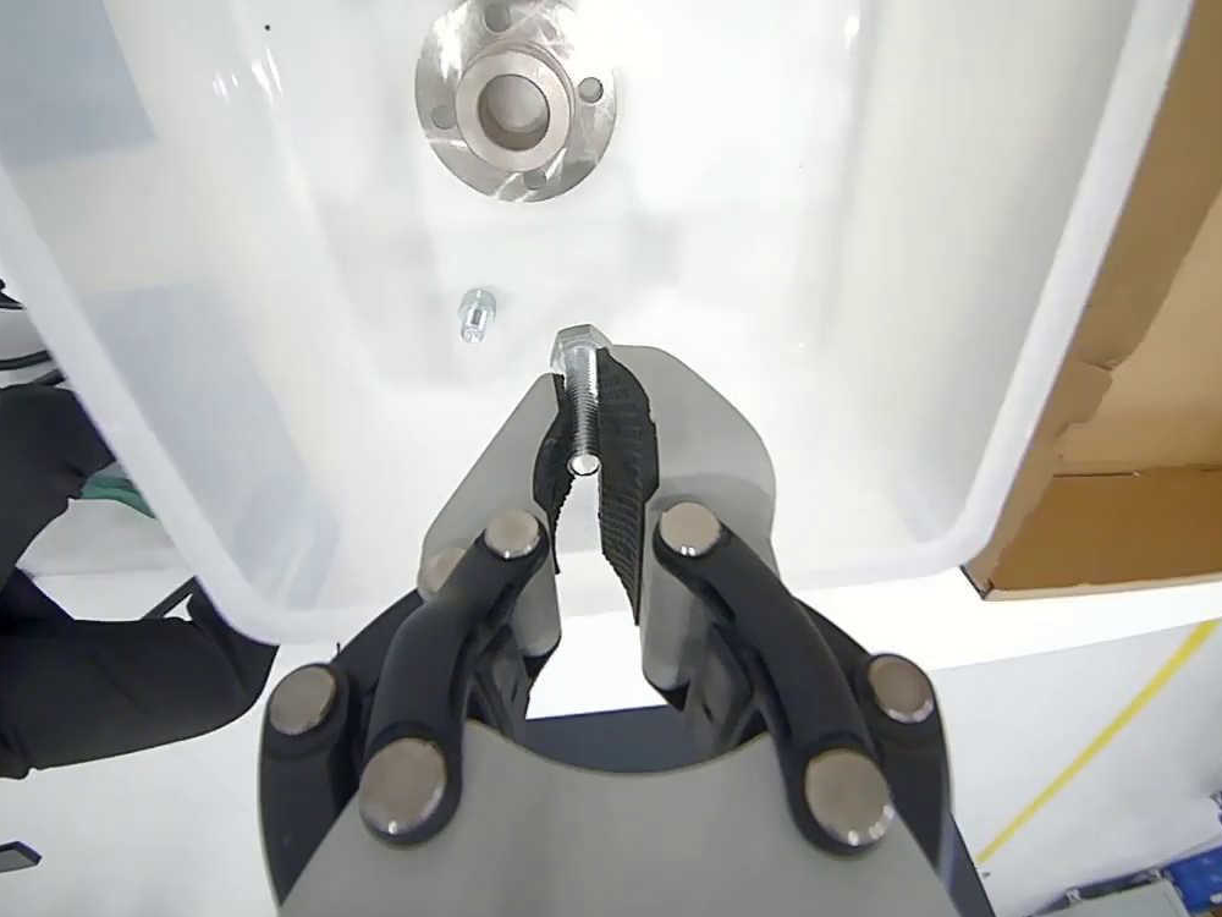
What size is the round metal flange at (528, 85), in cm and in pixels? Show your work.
Physical span ≈ 5.4 cm
Opposite edges: (432, 150), (591, 44)
Span in the image = √((591 − 432)² + (150 − 44)²) = 191 px
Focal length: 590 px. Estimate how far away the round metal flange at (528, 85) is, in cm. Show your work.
Depth = focal length × physical span / span in the image = 590 × 5.4 / 191 = 16.7 cm
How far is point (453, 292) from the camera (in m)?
0.203
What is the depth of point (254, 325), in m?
0.203
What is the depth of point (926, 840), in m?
0.057
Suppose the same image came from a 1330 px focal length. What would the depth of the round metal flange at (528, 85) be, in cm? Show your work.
Depth = focal length × physical span / span in the image = 1330 × 5.4 / 191 = 37.6 cm
